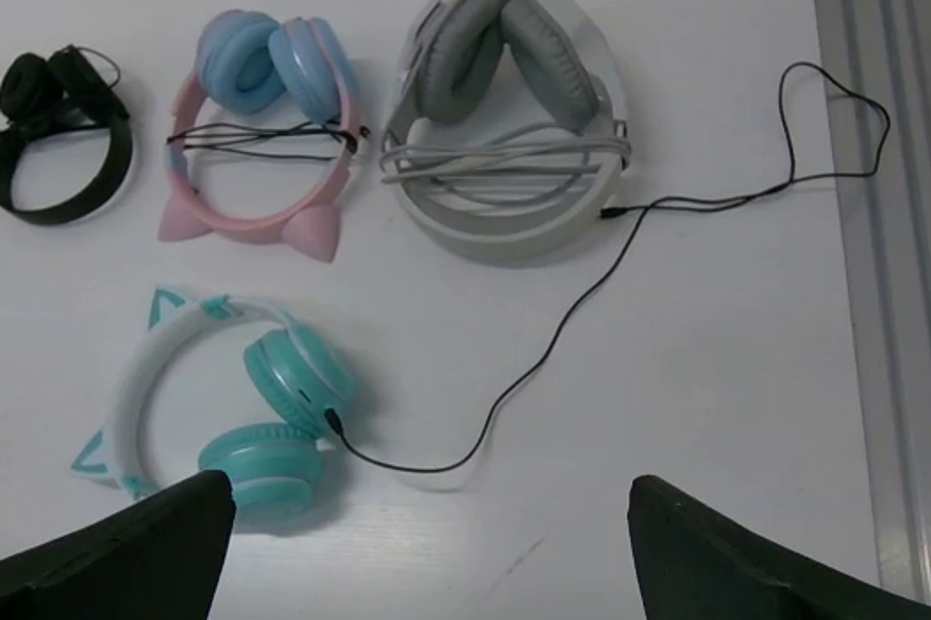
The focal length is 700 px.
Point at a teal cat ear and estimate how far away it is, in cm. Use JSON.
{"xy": [90, 465], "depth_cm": 56.3}
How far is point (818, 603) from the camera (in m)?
0.079
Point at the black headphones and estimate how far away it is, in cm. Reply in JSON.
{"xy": [46, 96], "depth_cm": 65.0}
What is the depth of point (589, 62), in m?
0.507
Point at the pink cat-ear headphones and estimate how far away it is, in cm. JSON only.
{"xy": [251, 60], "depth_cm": 59.6}
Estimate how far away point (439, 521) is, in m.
0.503
